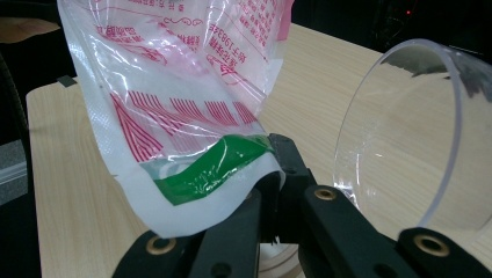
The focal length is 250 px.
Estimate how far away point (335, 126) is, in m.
0.334
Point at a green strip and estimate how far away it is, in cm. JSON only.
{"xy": [187, 187], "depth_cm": 6.8}
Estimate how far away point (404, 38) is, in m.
1.729
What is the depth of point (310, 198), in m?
0.070
